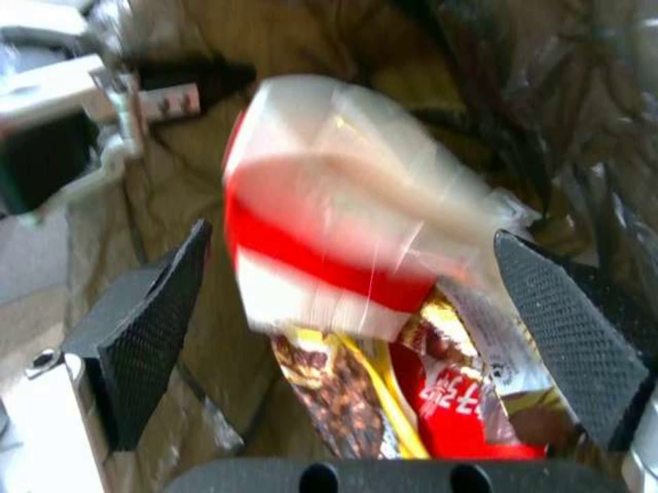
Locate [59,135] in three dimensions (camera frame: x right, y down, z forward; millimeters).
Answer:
(-142, -43, 172)

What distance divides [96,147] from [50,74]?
1.29 inches

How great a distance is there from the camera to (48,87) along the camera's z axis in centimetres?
16.6

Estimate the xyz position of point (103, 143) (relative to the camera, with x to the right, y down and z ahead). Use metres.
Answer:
(-0.132, -0.045, 0.192)

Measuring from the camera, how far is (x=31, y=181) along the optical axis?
0.166m

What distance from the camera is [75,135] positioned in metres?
0.180

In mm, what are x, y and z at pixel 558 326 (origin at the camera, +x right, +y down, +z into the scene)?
(61, 16, 89)

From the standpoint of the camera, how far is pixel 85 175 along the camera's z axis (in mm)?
188

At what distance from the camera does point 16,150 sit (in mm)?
155

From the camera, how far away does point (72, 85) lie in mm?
172

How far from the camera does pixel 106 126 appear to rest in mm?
190

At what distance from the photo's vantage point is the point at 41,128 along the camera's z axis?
16.3cm

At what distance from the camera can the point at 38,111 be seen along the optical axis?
6.32 inches
